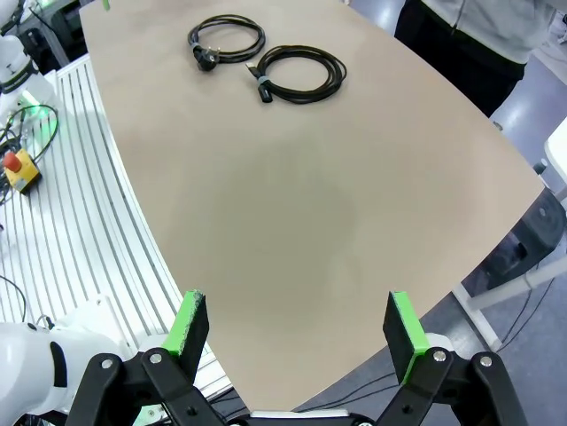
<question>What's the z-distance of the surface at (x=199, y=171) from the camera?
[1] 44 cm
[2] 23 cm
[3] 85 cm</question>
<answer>[1] 44 cm</answer>
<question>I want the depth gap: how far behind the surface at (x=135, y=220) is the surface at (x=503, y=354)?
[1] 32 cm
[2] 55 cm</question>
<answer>[2] 55 cm</answer>
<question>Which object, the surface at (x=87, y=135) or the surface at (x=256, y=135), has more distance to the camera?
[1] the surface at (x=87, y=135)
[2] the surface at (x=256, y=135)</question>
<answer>[1] the surface at (x=87, y=135)</answer>
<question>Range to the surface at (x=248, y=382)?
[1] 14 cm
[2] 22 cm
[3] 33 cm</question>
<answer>[3] 33 cm</answer>
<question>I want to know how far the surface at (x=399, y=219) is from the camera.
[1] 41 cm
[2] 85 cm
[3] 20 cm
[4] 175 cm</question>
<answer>[1] 41 cm</answer>
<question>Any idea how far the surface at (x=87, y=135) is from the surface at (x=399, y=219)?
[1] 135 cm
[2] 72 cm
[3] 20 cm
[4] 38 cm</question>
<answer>[2] 72 cm</answer>
